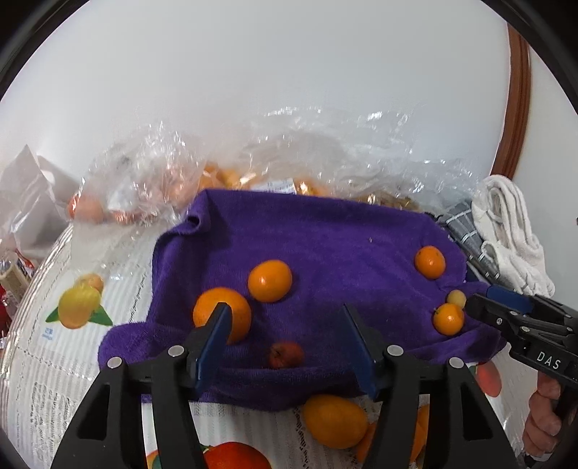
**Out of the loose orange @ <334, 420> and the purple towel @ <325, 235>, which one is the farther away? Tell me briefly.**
The purple towel sits farther back.

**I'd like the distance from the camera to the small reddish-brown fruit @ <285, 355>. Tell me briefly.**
It's 12.5 centimeters away.

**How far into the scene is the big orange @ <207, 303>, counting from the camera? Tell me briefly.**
About 13.4 centimeters.

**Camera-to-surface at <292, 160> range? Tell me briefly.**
I'd say 28.1 centimeters.

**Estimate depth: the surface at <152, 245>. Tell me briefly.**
I'd estimate 20.9 centimeters.

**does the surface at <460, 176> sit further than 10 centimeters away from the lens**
Yes.

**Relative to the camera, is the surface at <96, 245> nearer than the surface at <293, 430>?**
No.

